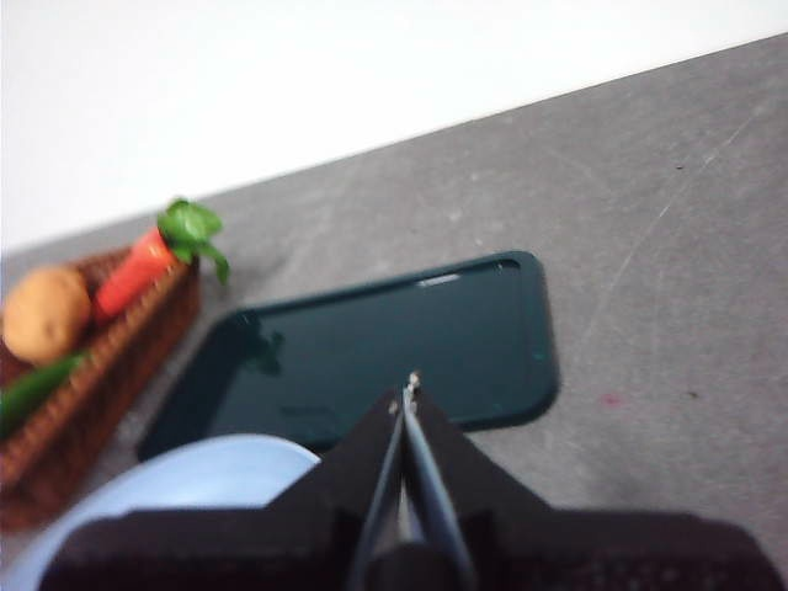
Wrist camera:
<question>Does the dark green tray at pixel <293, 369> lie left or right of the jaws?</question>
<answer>Pretty sure it's left.</answer>
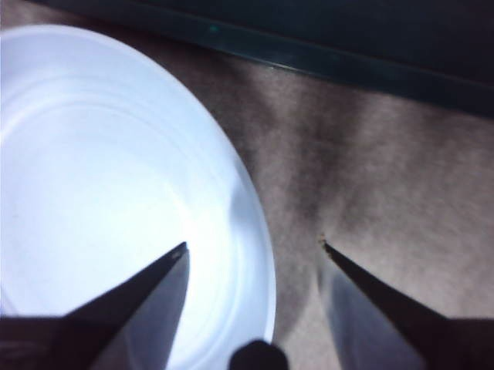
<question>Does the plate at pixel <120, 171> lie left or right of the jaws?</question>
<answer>Pretty sure it's left.</answer>
